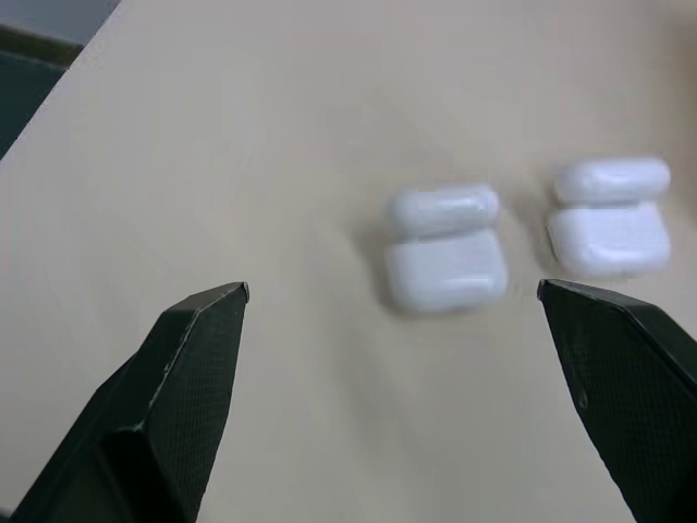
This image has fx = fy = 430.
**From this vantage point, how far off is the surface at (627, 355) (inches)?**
2.8 inches.

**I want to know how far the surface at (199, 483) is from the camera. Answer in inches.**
2.8 inches.

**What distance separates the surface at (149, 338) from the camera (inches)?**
2.7 inches.

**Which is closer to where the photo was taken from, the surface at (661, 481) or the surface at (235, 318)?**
The surface at (661, 481).

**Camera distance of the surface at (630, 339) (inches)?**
2.7 inches.

